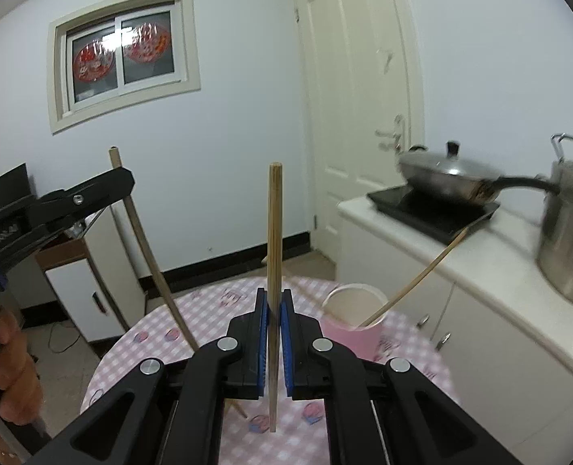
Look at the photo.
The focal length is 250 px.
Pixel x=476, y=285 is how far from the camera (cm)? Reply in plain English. Roughly 33.0 cm from the viewpoint.
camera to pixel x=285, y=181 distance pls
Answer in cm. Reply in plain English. Pixel x=285, y=181 sits about 172.5 cm away.
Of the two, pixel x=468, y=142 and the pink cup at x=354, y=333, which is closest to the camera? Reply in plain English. Going with the pink cup at x=354, y=333.
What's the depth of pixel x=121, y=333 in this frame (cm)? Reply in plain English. Maybe 97.4 cm.
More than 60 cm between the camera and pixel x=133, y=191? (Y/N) Y
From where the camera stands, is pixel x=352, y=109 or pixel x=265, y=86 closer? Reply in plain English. Pixel x=352, y=109 is nearer the lens.
